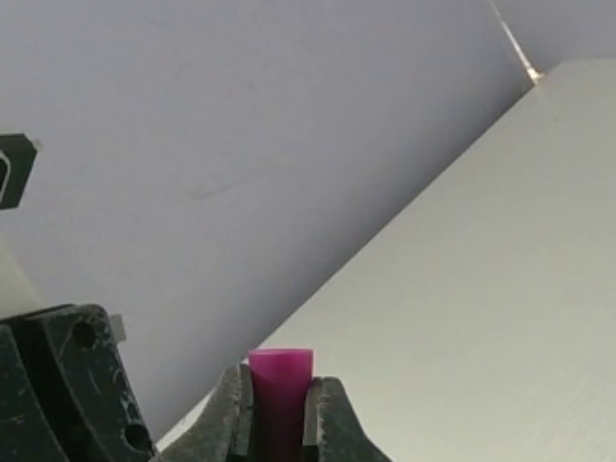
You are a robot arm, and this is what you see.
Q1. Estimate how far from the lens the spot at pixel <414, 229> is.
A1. around 0.727 m

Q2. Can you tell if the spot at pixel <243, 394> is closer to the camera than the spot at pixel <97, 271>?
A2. yes

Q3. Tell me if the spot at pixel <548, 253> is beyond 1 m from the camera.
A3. no

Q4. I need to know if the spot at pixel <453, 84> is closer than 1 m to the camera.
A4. yes

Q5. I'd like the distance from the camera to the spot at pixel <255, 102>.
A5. around 0.756 m

